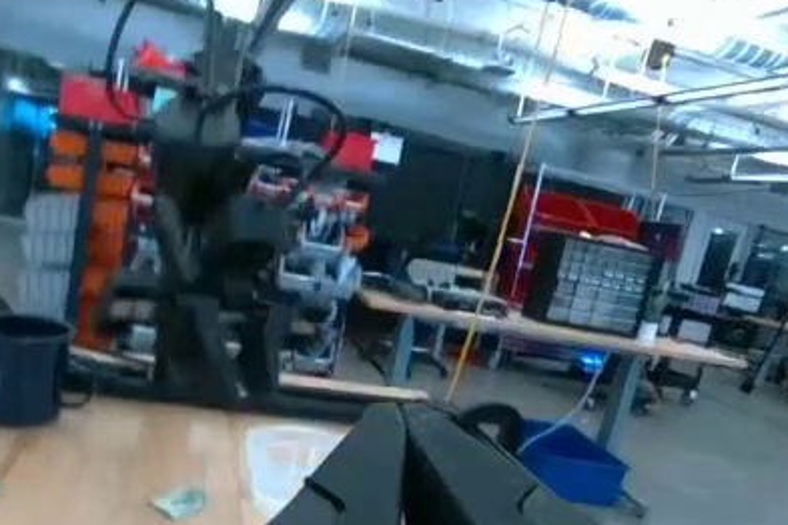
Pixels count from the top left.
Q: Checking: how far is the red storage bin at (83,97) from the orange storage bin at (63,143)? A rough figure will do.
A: About 24 cm.
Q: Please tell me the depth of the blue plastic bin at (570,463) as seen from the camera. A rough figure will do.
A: About 272 cm.
